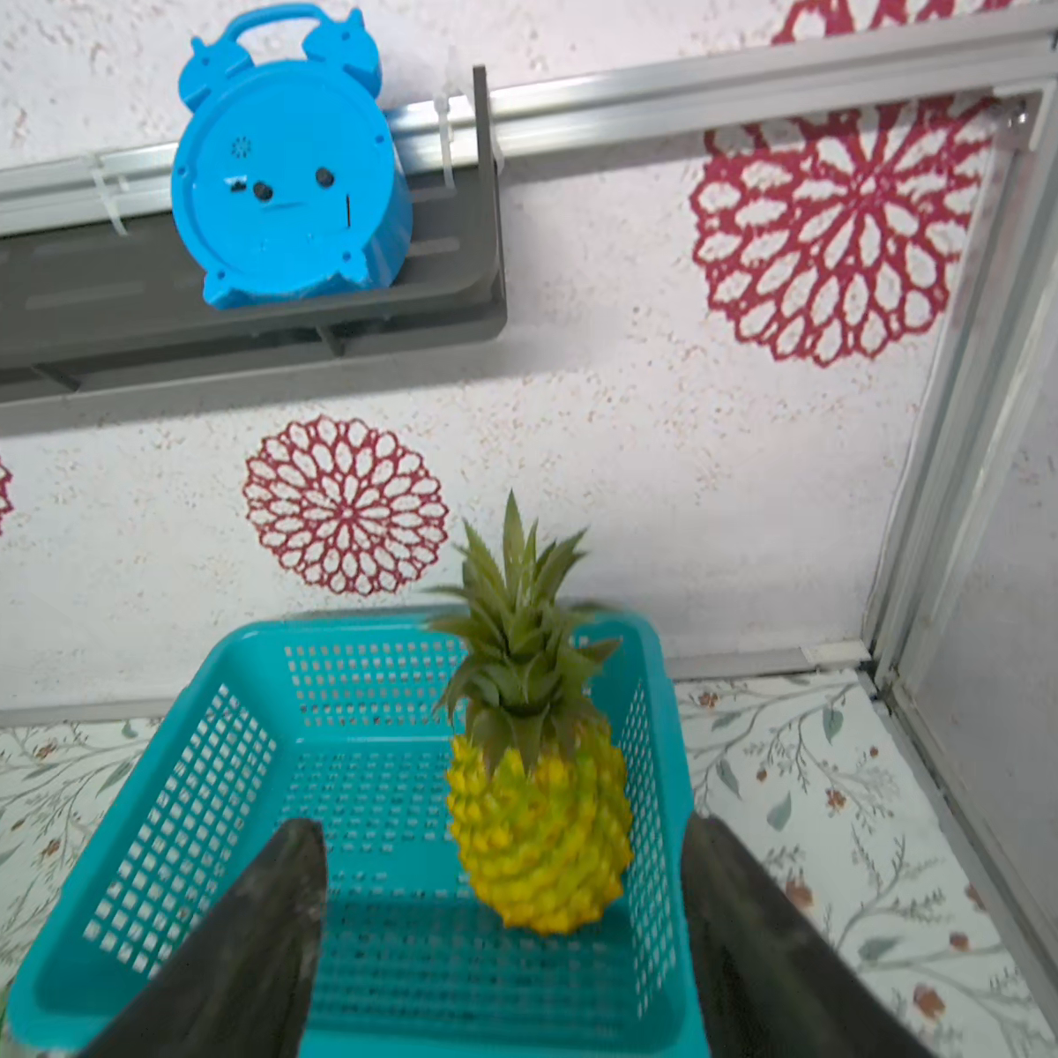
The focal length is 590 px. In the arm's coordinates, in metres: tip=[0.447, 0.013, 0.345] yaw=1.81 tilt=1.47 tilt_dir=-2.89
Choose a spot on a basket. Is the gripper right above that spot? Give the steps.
Basket: pixel (179, 825)
Going straight down, the gripper lands: below the image
Error right in the image ≈ -0.266 m
Error up in the image ≈ 0.182 m
Image right, in the arm's axes = (cos(yaw), sin(yaw)) = (cos(1.81), sin(1.81)) = (-0.237, 0.972)
Image up, in the arm's axes = (-sin(yaw), cos(yaw)) = (-0.972, -0.237)
Move = error right × image right + error up × image up = -0.266 × (-0.237, 0.972) + 0.182 × (-0.972, -0.237) = (-0.114, -0.302) m
New position = tip + move = (0.447, 0.013) + (-0.114, -0.302) = (0.333, -0.289) m
Length of the move = √((-0.114)² + (-0.302)²) = 0.323 m
Lined up (within 0.02 m)? 0.323 ≥ 0.02, so no
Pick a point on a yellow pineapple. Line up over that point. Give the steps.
Yellow pineapple: pixel (539, 853)
Going straight down, the gripper lands: below the image
Error right in the image ≈ -0.016 m
Error up in the image ≈ 0.126 m
Image right, in the arm's axes = (cos(yaw), sin(yaw)) = (cos(1.81), sin(1.81)) = (-0.237, 0.972)
Image up, in the arm's axes = (-sin(yaw), cos(yaw)) = (-0.972, -0.237)
Move = error right × image right + error up × image up = -0.016 × (-0.237, 0.972) + 0.126 × (-0.972, -0.237) = (-0.119, -0.045) m
New position = tip + move = (0.447, 0.013) + (-0.119, -0.045) = (0.328, -0.032) m
Length of the move = √((-0.119)² + (-0.045)²) = 0.127 m
Lined up already (within 0.02 m)? 0.127 ≥ 0.02, so no
